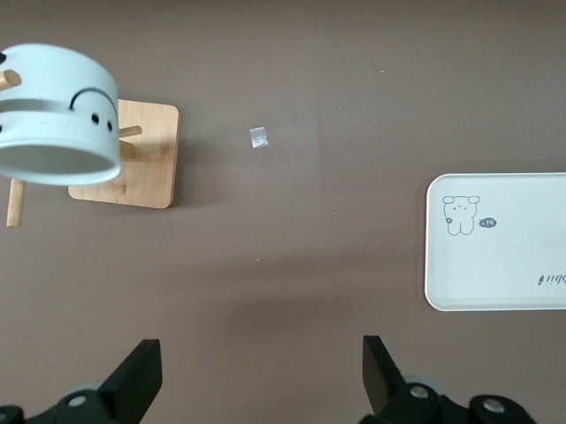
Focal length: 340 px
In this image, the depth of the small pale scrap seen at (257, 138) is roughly 540 mm.
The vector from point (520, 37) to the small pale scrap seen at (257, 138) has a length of 439 mm.
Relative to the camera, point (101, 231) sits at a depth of 550 mm.
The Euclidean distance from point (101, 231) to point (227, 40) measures 365 mm.
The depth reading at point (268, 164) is 543 mm.
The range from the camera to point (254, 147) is 541 mm.
